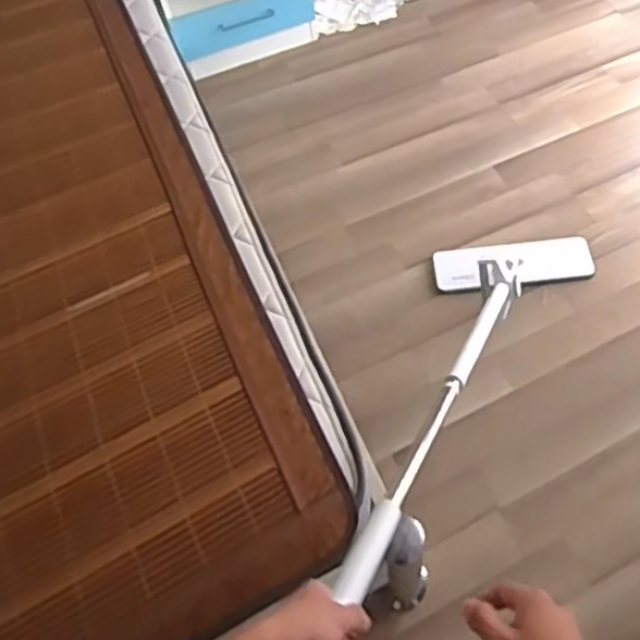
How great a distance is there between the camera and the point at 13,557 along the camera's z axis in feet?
3.497

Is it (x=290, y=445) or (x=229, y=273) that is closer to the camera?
(x=290, y=445)

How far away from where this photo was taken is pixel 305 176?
1.936 meters

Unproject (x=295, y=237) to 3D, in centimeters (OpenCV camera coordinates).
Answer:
(-5.8, -22.8, 183.8)

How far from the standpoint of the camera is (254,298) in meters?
1.189

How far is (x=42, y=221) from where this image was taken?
1.311 metres

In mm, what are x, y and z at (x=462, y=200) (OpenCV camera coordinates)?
(386, -328, 1838)

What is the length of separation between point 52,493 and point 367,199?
107.2 centimetres

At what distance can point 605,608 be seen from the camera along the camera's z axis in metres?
1.437

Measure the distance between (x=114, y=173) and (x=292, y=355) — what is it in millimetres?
516

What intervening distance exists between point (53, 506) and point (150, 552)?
0.149m

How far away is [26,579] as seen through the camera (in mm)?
1055

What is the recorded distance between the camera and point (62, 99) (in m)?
1.439

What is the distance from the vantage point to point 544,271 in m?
1.704

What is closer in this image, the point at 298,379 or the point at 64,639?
the point at 64,639

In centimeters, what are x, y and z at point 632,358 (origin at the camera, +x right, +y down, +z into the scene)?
(74.0, 8.1, 164.2)

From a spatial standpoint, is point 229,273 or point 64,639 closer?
point 64,639

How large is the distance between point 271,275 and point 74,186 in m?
0.435

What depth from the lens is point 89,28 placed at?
153.2 centimetres

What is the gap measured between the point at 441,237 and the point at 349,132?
0.443 metres

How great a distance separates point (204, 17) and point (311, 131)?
1.518 ft
